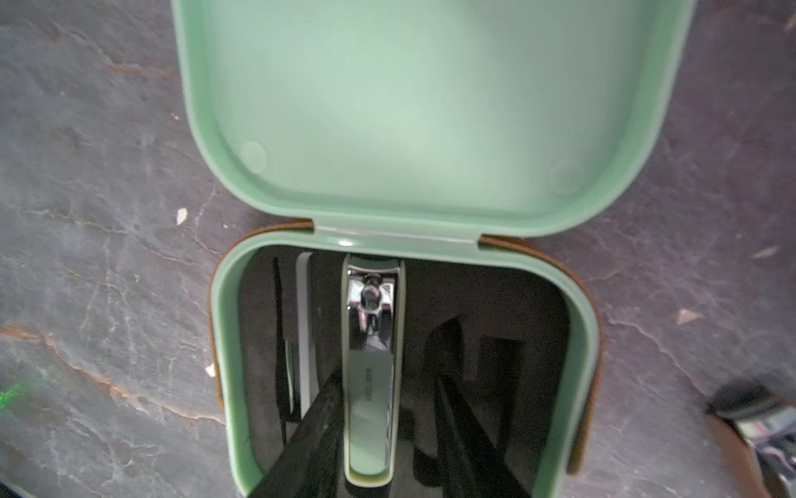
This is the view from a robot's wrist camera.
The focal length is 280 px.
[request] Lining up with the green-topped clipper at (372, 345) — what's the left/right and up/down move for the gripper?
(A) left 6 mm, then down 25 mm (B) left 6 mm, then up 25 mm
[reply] B
